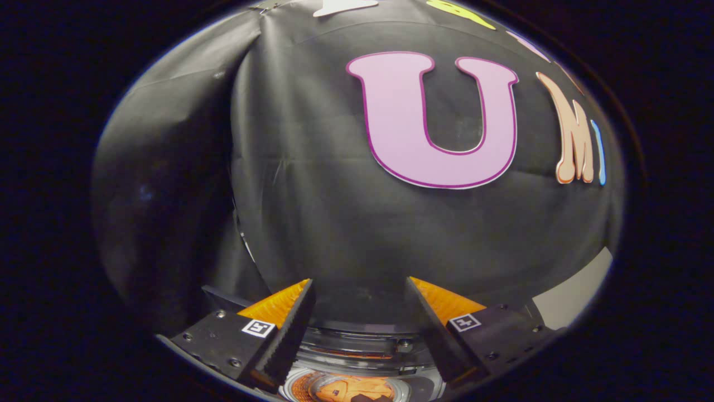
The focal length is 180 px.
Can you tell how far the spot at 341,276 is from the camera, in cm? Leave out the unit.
40.6

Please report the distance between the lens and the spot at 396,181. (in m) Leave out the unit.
0.326

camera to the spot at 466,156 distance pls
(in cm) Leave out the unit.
27.0

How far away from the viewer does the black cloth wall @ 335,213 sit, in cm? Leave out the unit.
36.8

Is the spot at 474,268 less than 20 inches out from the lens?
Yes

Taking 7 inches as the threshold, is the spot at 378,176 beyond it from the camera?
Yes

